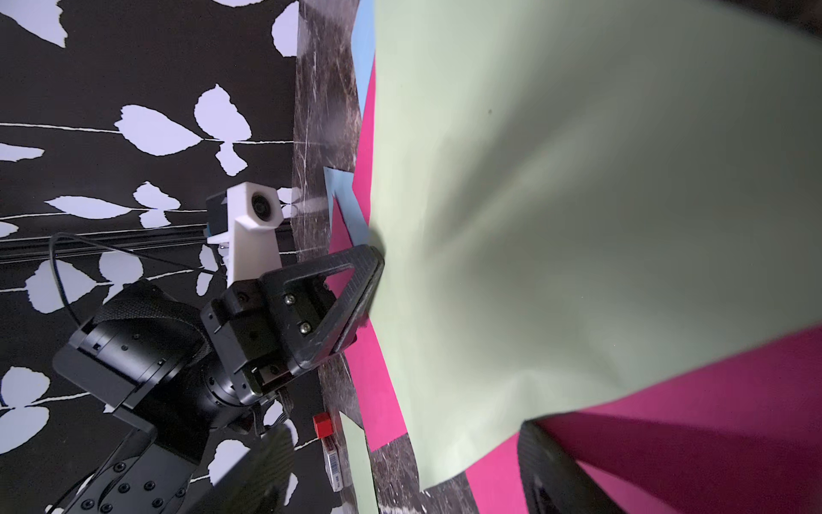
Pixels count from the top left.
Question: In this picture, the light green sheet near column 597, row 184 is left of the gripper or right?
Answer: Right.

